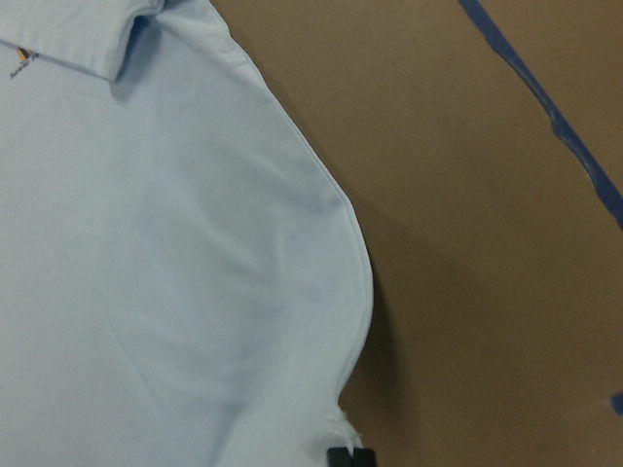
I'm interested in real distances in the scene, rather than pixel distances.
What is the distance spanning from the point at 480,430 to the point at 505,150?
16.7 centimetres

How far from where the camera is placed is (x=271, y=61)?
32.5cm

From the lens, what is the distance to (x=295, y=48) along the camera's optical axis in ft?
1.051

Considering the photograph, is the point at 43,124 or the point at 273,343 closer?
the point at 273,343

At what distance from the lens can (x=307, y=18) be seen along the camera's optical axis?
0.320m

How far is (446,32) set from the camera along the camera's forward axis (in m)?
0.291

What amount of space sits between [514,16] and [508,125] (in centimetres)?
7.0

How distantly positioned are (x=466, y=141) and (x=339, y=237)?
3.94 inches

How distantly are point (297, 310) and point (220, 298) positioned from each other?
2.27 inches

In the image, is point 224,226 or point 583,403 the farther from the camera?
point 224,226

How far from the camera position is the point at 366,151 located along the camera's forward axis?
0.298m

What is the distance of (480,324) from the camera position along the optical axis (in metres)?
0.268

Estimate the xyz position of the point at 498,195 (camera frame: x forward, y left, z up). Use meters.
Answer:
(0.272, -0.112, 0.022)

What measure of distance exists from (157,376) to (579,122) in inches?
12.64

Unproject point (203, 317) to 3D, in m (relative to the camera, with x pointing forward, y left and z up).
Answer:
(0.317, 0.077, -0.060)

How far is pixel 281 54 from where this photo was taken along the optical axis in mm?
323

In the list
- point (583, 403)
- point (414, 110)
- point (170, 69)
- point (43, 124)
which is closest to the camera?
point (583, 403)

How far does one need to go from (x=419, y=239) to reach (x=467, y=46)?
0.127 metres

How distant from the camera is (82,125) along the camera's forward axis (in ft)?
1.203

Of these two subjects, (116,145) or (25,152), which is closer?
(116,145)

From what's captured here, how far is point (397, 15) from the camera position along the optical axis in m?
0.301

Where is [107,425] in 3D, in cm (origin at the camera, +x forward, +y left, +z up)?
(32.9, 15.0, -14.2)

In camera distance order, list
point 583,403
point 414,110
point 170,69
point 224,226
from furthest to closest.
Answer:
1. point 170,69
2. point 224,226
3. point 414,110
4. point 583,403
